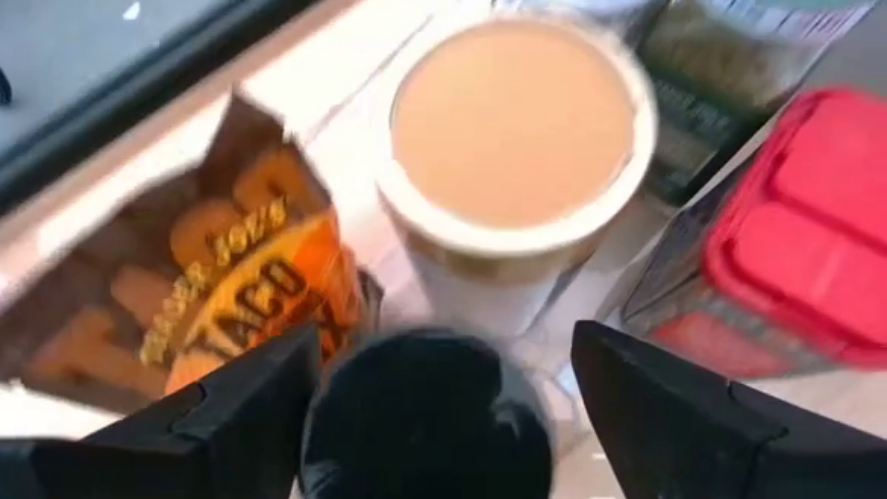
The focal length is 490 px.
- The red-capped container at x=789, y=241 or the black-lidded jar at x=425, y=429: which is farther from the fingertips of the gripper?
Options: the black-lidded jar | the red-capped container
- the red-capped container
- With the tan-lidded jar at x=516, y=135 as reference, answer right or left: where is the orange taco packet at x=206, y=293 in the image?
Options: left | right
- left
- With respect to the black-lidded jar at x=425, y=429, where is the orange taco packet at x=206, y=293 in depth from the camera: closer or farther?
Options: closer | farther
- farther
